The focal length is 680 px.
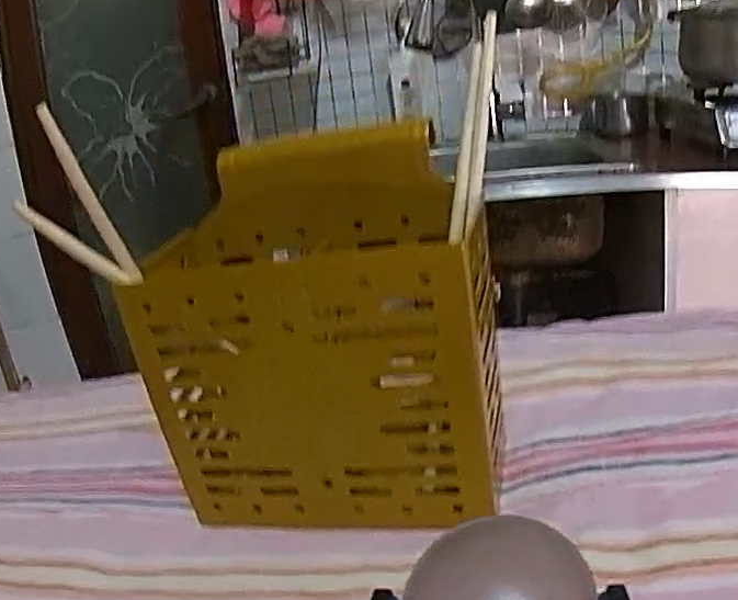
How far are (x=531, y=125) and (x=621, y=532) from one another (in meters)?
1.275

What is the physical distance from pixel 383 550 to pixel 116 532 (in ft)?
0.480

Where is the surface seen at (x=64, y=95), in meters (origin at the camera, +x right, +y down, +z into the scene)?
(-0.802, -0.553, 1.584)

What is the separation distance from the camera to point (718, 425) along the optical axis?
0.300 metres

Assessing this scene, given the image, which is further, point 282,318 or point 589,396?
point 589,396

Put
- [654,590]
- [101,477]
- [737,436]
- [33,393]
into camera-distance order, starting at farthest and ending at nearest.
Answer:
[33,393]
[101,477]
[737,436]
[654,590]

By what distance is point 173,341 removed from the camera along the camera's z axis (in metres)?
0.279

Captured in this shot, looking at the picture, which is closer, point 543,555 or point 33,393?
point 543,555

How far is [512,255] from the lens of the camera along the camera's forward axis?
1085 millimetres

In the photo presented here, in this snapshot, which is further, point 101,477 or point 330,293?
point 101,477

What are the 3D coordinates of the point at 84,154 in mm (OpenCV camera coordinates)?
(-746, -401, 1635)

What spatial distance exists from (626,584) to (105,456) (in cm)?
31.2

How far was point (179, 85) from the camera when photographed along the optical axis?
155.2 centimetres

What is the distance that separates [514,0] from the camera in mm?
1255

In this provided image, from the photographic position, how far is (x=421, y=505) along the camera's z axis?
0.280 metres

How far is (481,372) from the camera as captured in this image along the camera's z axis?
25.6 cm

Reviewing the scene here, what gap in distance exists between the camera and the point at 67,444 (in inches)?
16.42

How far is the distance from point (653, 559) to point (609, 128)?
1270mm

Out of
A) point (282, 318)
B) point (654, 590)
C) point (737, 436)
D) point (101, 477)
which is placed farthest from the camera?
point (101, 477)

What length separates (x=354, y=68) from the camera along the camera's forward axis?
1475 millimetres

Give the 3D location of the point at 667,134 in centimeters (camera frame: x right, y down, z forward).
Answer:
(57.1, -35.0, 122.8)

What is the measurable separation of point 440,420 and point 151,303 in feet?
0.424

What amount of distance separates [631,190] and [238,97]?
0.931 meters
